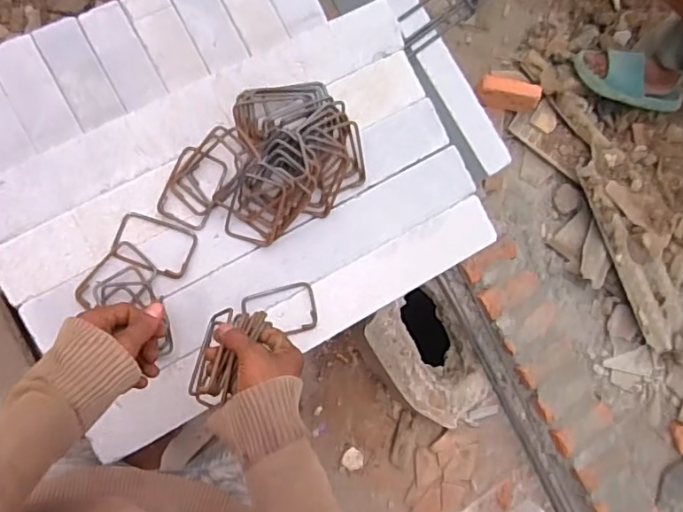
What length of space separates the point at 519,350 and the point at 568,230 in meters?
0.345

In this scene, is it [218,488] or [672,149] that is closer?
[218,488]

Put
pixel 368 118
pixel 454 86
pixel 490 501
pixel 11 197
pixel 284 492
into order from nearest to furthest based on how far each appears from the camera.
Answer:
pixel 284 492 → pixel 11 197 → pixel 368 118 → pixel 454 86 → pixel 490 501

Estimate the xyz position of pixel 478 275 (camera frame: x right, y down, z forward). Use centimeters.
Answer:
(34.3, 5.0, 143.2)

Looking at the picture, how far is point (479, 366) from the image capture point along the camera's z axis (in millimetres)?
1471

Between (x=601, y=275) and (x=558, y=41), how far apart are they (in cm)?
62.5

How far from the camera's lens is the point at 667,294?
1.520 metres

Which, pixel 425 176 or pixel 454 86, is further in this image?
pixel 454 86

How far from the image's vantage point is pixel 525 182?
1516 millimetres

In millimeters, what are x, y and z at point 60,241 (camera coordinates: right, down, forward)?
(-339, -18, 662)

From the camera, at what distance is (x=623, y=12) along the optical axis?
1.550 meters

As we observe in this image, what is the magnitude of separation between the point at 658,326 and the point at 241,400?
1334mm

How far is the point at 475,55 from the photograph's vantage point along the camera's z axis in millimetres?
1493

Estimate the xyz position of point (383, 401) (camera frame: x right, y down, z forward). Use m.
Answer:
(0.104, 0.367, 1.427)

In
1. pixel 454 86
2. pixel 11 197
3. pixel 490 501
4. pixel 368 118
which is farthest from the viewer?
pixel 490 501

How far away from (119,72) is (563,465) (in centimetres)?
137.6

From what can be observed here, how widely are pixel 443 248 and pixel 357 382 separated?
2.384ft

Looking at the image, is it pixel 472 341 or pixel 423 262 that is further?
pixel 472 341

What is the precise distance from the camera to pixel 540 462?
4.855ft

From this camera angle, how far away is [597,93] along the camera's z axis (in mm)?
1458

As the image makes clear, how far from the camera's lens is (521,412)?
4.840 feet

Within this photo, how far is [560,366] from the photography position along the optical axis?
1.466m

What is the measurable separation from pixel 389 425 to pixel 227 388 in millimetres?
930
